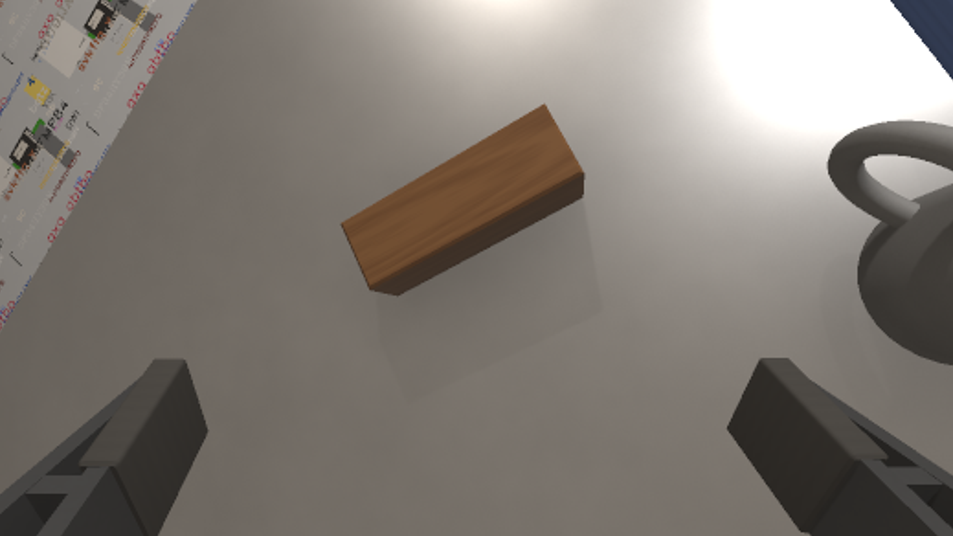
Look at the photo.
Q1. Please estimate the fingertips' distance from the block seen at (x=465, y=204). Report lengths in centimeters.
A1. It's 12.0 centimeters.

Q2. My camera shows the spot at (x=566, y=37); should I move up or down in this frame to point straight at it?
A2. That's a move up.

Q3. L/R offset to the mug seen at (x=941, y=245) from the tips (centimeters)?
A3. It's 15.1 centimeters right.

Q4. Is the spot at (x=140, y=305) or the spot at (x=568, y=301) nearer my end effector?
A4. The closer one is the spot at (x=568, y=301).

Q5. lateral offset of the spot at (x=566, y=37) from the gripper fingers (centimeters)?
A5. From here, 6.1 centimeters right.

